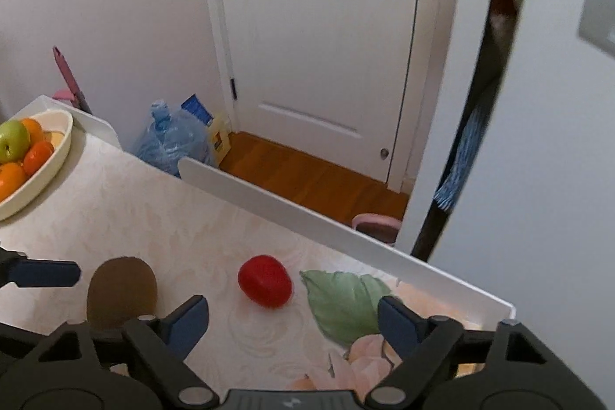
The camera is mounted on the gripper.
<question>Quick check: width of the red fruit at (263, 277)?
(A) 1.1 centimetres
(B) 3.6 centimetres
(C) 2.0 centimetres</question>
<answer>B</answer>
